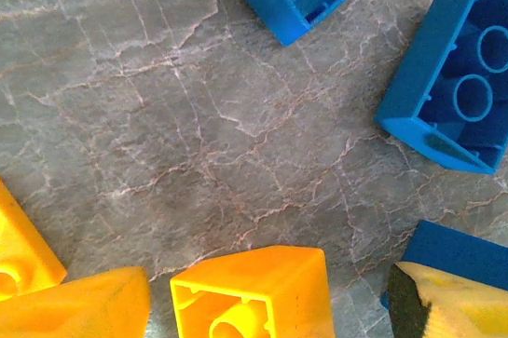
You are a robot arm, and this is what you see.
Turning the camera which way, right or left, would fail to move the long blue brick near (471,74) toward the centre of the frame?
Left.
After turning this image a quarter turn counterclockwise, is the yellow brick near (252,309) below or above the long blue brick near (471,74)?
Below.
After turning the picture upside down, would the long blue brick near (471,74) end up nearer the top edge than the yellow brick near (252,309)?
No.
